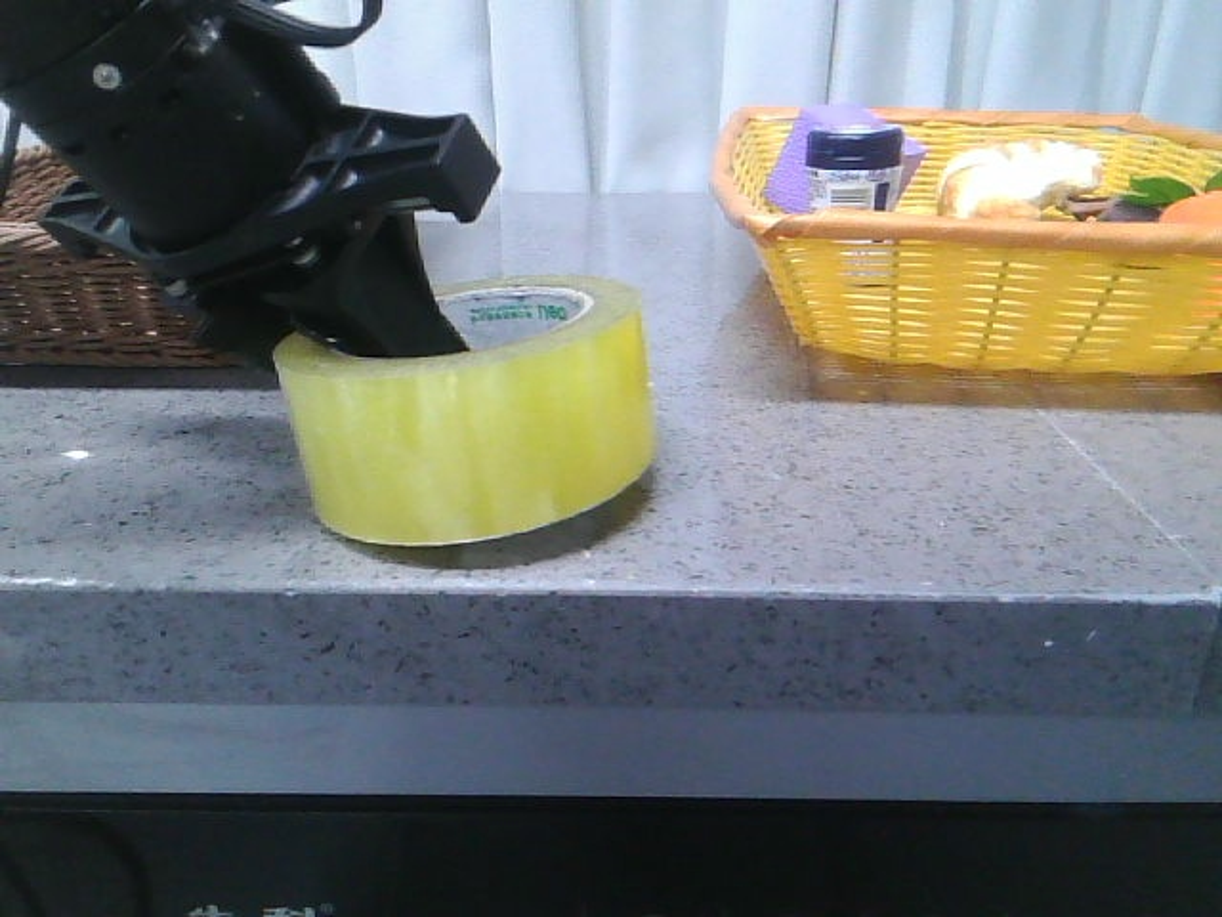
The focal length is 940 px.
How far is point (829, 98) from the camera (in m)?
0.803
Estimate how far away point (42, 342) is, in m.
0.396
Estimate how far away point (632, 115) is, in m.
0.807
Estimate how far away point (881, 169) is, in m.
0.470
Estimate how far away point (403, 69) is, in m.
0.799
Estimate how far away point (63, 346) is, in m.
0.395
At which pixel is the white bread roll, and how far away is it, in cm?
(1005, 180), 58.1 cm
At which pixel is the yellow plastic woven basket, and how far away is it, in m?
(925, 287), 0.347 m
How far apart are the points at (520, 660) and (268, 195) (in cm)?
14.1
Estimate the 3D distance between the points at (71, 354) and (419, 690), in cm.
24.6
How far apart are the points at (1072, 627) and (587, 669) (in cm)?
13.1
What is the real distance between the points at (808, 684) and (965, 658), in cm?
4.3
